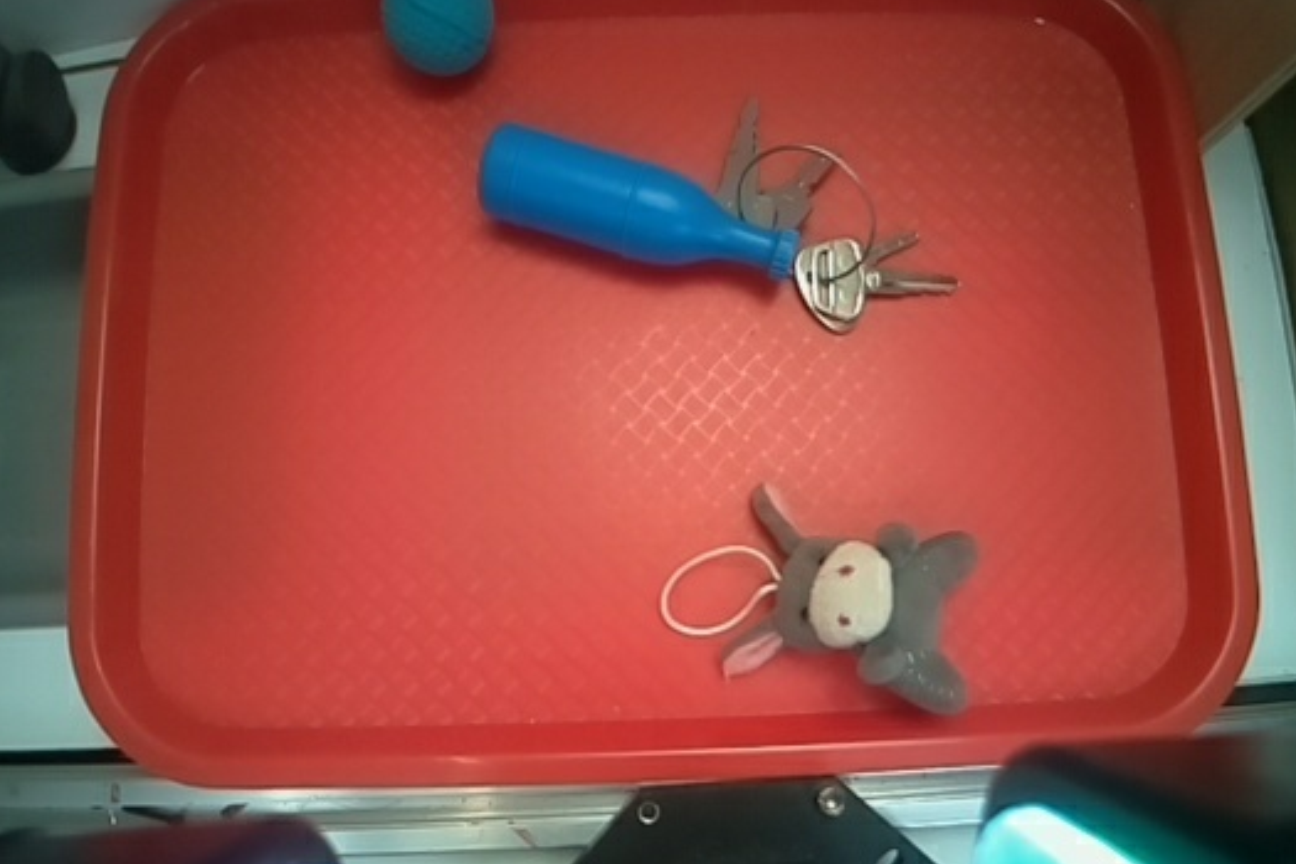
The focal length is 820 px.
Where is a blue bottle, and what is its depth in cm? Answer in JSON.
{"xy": [618, 206], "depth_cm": 30.0}
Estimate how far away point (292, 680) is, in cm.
31.3
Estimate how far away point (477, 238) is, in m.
0.33
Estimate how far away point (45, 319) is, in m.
0.33
